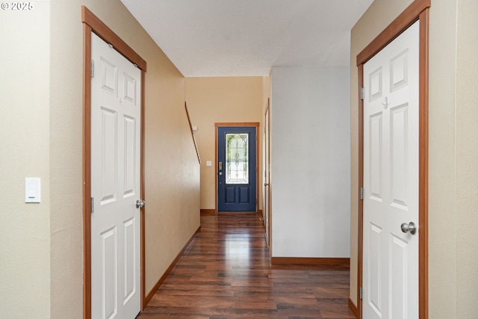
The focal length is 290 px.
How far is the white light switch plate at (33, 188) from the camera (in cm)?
129.9
